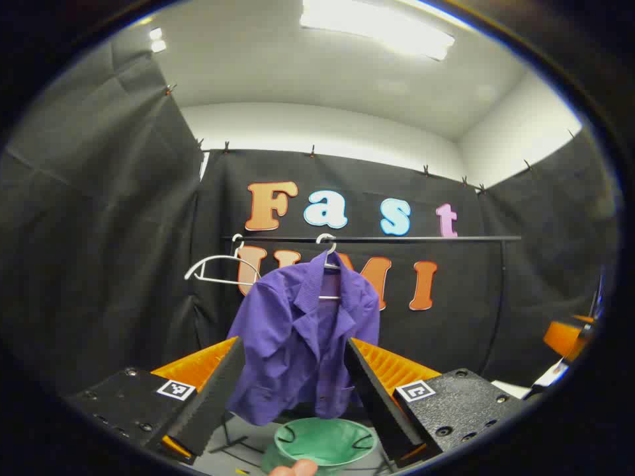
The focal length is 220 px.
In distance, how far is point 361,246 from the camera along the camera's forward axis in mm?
1039

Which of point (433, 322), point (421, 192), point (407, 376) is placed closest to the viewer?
point (407, 376)

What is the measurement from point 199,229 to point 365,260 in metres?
0.908

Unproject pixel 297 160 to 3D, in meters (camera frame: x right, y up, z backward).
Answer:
(-0.108, 0.521, -1.181)

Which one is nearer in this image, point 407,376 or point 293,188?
point 407,376

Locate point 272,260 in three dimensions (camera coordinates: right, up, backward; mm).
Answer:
(-222, -124, -1018)

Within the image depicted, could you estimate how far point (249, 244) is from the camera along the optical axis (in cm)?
102.4

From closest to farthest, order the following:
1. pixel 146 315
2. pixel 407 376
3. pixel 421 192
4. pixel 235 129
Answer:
pixel 407 376 < pixel 146 315 < pixel 421 192 < pixel 235 129

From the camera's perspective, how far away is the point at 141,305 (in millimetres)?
552

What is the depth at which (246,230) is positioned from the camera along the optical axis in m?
1.058

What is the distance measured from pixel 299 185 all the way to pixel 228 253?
572 mm

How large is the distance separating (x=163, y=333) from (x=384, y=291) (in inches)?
42.64

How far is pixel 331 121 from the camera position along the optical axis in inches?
79.30

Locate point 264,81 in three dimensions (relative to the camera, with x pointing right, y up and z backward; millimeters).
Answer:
(-507, 1932, -1637)

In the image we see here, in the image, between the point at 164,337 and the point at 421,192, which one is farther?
the point at 421,192

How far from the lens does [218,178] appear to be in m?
1.118

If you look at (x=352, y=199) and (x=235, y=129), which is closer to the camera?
(x=352, y=199)

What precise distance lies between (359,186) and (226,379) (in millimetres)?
1181

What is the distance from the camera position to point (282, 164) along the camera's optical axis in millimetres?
1165

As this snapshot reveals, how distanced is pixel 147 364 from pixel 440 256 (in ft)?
5.104

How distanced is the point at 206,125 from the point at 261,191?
1674 millimetres

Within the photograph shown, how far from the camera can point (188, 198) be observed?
0.986 meters

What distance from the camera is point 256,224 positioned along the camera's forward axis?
1.059 meters
